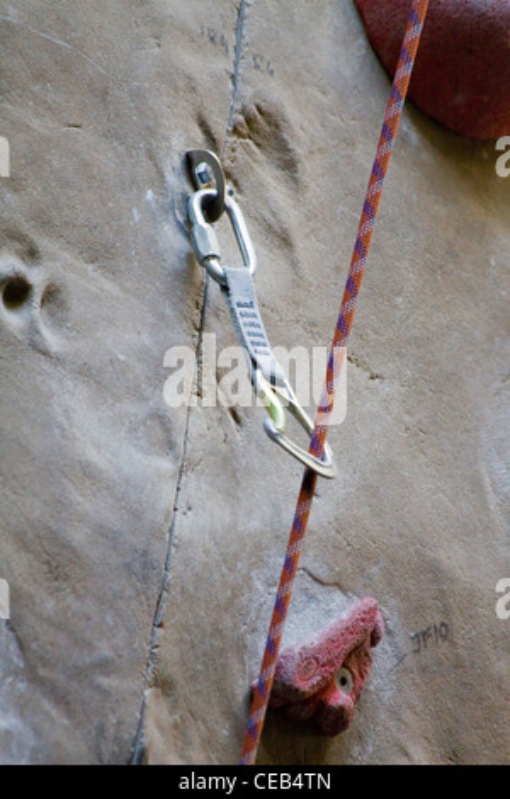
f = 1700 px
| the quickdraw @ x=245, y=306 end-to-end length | 24.2 centimetres |
